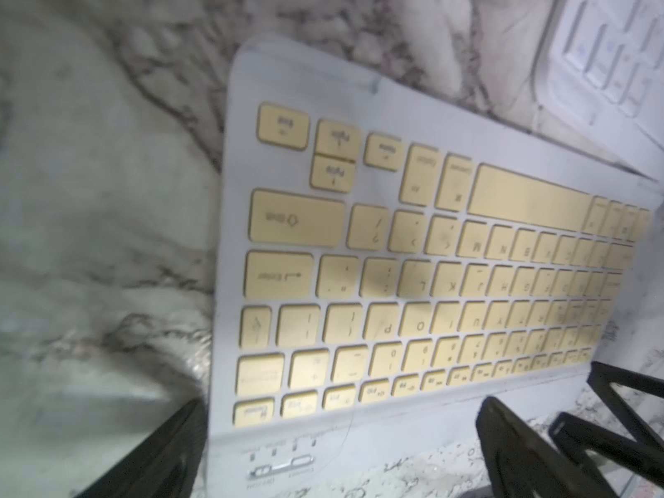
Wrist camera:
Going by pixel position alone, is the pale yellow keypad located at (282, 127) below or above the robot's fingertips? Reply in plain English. In the shot, the pale yellow keypad located at (282, 127) is above the robot's fingertips.
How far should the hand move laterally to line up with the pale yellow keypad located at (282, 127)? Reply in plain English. Lining my fingers up with the pale yellow keypad located at (282, 127) takes a sideways move of 1.5 cm left.
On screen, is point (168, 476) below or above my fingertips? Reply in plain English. Point (168, 476) appears below the fingertips in the picture.
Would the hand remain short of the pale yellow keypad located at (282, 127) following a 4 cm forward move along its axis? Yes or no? no
